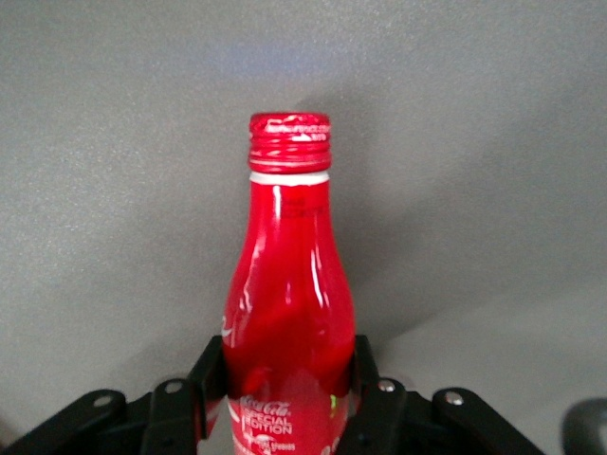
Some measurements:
The bottle near 287,314 and point 359,240 sit about 56mm from each other.
From the viewpoint of this photo, the bottle near 287,314 is 114mm away.
The distance between the lens and point 330,267 is 121mm.
